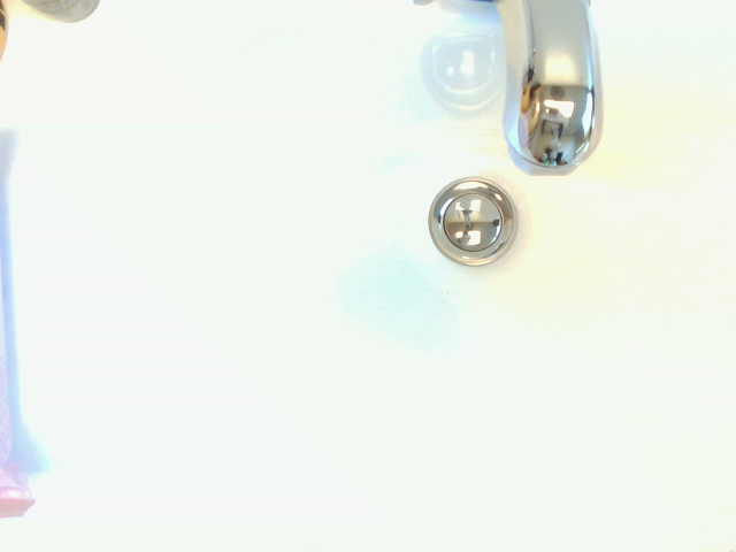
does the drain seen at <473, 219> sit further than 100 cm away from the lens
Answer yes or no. No.
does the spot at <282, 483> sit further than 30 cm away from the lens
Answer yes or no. Yes.
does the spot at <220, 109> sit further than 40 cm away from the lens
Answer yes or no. Yes.
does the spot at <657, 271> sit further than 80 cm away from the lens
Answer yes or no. No.
